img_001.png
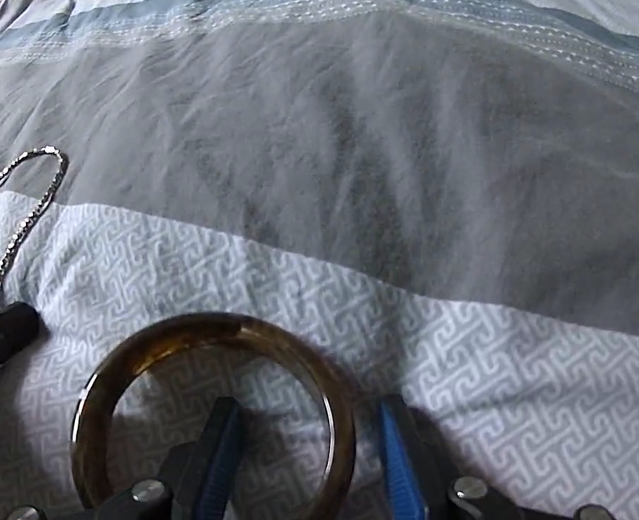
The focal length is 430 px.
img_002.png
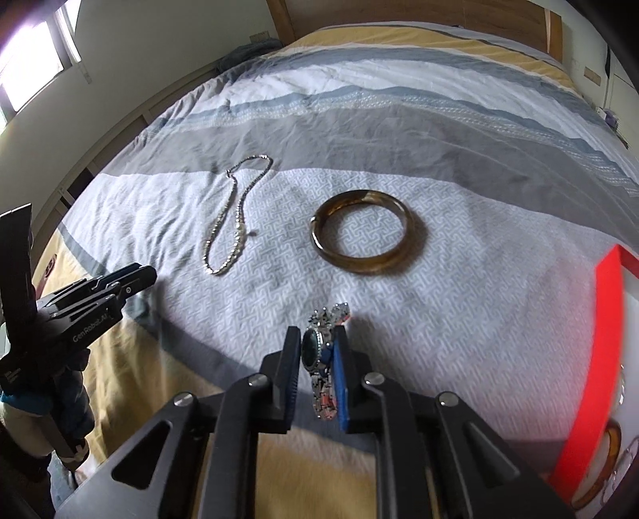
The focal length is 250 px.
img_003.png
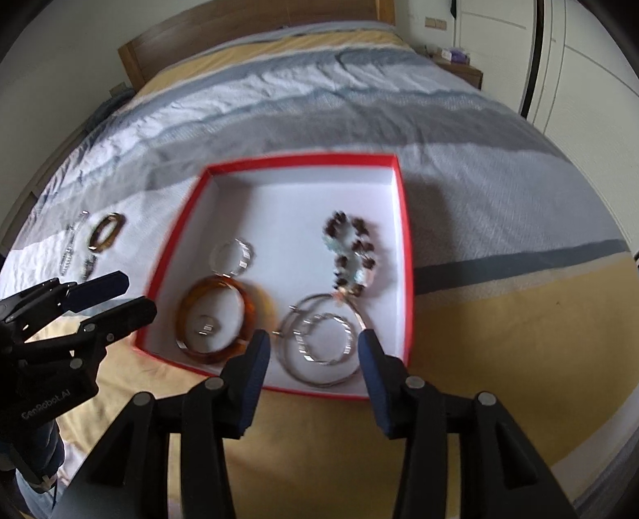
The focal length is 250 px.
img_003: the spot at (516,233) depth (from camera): 197 mm
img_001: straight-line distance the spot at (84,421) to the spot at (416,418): 82 mm
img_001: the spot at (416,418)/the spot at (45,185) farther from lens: The spot at (45,185)
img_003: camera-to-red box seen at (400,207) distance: 194 mm
